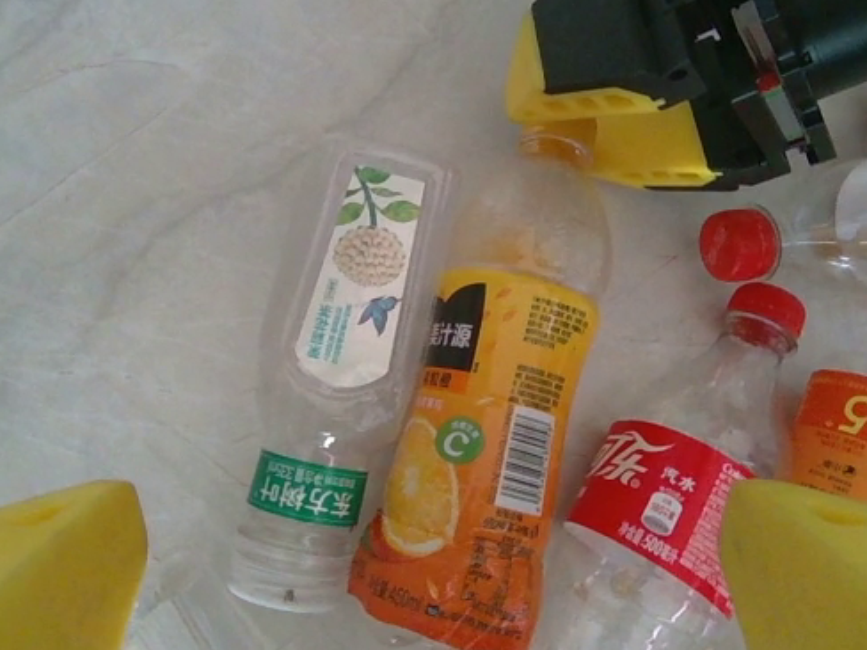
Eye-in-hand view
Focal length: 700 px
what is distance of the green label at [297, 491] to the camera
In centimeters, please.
23 centimeters
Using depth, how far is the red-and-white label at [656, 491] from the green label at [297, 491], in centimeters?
12 centimeters
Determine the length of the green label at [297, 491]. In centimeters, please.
4 centimeters
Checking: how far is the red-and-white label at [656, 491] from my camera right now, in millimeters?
237 millimeters
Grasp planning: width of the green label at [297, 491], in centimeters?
2 centimeters
